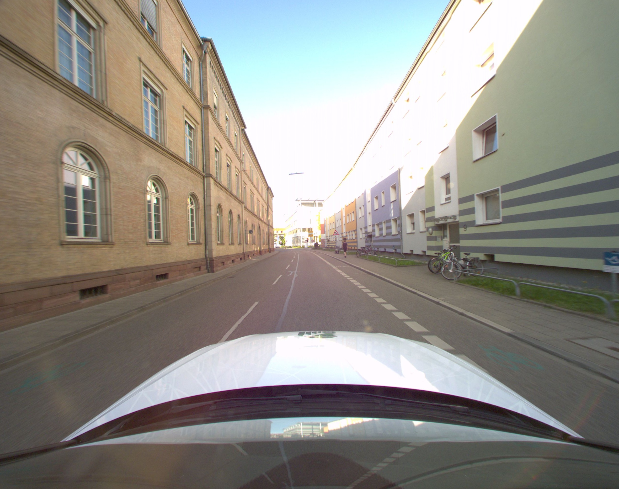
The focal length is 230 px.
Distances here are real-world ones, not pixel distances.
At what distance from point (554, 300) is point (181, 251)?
13.5 metres

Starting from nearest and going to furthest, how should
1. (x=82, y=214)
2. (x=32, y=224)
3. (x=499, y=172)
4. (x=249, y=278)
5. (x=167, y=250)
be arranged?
(x=32, y=224)
(x=82, y=214)
(x=499, y=172)
(x=167, y=250)
(x=249, y=278)

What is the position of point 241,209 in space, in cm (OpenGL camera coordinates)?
(-718, 333, -2296)

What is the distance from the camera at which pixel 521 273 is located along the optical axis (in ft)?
26.6

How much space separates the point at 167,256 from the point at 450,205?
1372 centimetres

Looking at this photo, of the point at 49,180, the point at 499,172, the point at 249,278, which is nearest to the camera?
the point at 49,180

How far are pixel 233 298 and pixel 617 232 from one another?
1003 centimetres

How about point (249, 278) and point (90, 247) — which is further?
point (249, 278)

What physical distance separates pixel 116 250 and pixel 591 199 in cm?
1372

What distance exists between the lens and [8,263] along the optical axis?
190 inches

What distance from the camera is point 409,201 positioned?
1618cm

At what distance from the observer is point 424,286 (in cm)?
793

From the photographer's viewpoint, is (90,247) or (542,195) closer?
(90,247)

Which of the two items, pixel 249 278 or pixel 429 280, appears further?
pixel 249 278

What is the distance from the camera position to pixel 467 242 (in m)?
10.5

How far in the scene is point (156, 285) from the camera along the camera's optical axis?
9.23 meters

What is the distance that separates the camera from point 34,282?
525 cm

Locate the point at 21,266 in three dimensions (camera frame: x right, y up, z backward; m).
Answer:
(-6.36, -0.50, -5.05)

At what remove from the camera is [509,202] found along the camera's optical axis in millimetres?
8302

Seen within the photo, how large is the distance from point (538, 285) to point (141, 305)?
35.0ft

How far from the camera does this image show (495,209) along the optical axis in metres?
9.44

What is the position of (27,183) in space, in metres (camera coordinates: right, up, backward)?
(-6.43, 1.33, -5.21)

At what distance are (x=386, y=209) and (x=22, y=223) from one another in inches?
803
